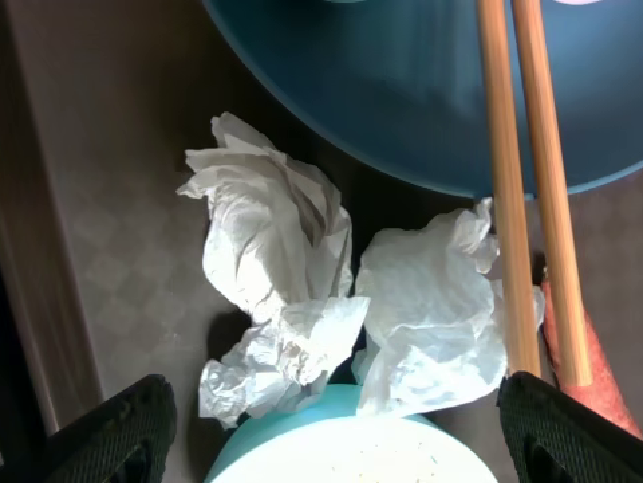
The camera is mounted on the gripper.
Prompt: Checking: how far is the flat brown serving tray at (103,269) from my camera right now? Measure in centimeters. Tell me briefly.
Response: Somewhere near 16.2 centimetres.

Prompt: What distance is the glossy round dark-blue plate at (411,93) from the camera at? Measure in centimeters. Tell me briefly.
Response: Depth: 16.4 centimetres.

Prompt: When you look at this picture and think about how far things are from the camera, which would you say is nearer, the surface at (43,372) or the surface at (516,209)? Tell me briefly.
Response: The surface at (516,209), by the look of it.

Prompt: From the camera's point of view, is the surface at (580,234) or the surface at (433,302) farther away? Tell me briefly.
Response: The surface at (580,234), by depth.

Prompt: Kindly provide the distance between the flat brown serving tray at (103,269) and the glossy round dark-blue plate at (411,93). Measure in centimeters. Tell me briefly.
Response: The distance is about 13.2 centimetres.

